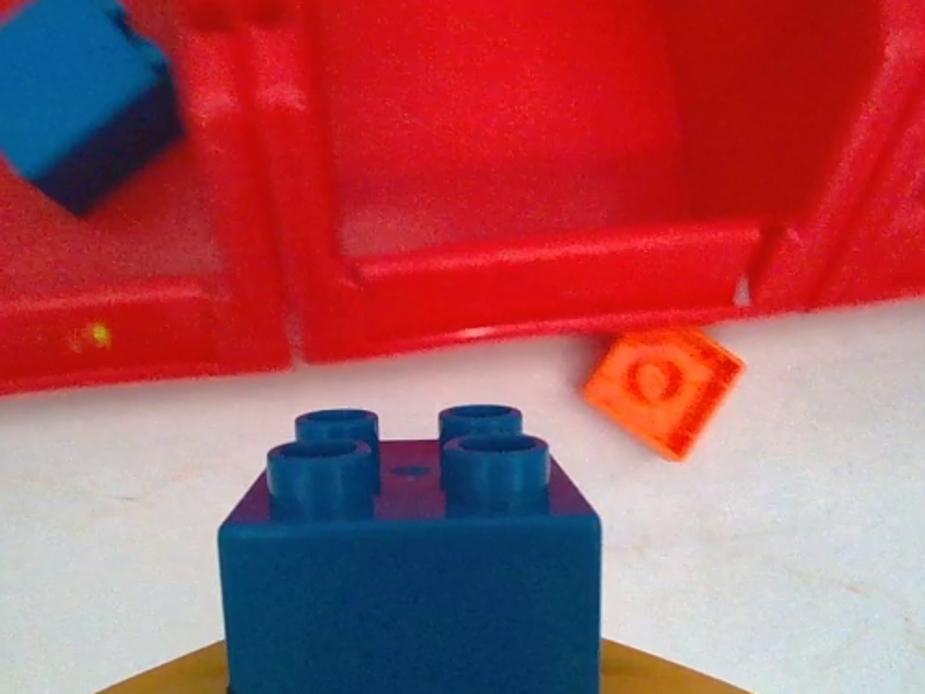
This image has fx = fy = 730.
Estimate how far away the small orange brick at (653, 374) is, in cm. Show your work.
Physical size ≈ 3.4 cm
Endpoints: (609, 345), (714, 415)
Apparent size = sqrt((714 - 609)^2 + (415 - 345)^2) = 126 px
Depth = focal length * physical size / apparent size = 730 * 3.4 / 126 = 19.7 cm
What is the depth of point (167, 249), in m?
0.192
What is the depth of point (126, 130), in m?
0.171
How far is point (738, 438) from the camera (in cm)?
20.3
